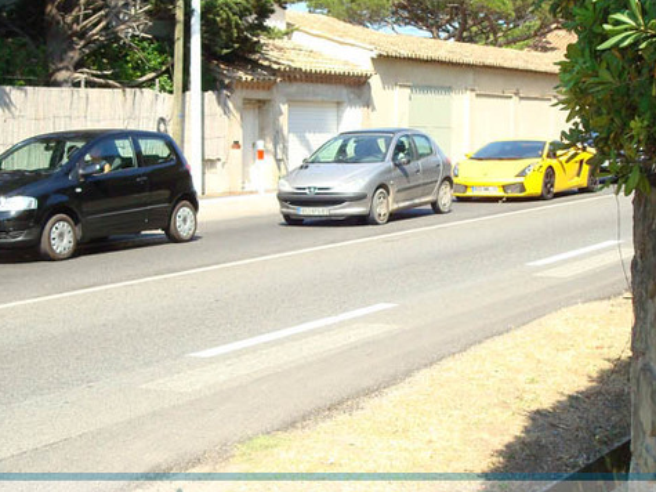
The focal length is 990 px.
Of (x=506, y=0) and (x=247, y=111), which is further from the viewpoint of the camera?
(x=506, y=0)

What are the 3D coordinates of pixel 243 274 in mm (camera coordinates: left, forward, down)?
(985, 11611, 331)

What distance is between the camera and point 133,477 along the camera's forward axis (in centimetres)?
503

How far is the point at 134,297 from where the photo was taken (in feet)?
33.2

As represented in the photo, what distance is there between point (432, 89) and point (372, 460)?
2986cm

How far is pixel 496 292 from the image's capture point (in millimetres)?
10240

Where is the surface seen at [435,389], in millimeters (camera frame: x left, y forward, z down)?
(-680, 6222, 903)

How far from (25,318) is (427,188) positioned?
421 inches

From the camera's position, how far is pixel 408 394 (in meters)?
6.14

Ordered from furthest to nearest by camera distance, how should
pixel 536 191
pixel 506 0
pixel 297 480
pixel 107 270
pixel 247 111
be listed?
pixel 506 0 → pixel 247 111 → pixel 536 191 → pixel 107 270 → pixel 297 480

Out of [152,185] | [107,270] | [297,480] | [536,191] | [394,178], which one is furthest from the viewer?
[536,191]

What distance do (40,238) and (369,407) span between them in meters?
7.92

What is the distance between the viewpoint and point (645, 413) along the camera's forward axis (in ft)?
11.6

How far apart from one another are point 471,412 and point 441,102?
29.4 metres

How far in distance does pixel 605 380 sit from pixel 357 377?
1.69 meters

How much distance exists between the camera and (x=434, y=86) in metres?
33.9

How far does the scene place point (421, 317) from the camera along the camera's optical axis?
8.97 metres

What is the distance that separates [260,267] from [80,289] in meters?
2.36

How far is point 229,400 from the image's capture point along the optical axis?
6.37 m

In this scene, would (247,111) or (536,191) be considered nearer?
(536,191)

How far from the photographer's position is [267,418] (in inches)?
235

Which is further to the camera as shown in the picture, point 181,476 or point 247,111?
point 247,111

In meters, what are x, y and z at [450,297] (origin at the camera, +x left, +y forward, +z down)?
(-1.24, 9.94, 0.52)
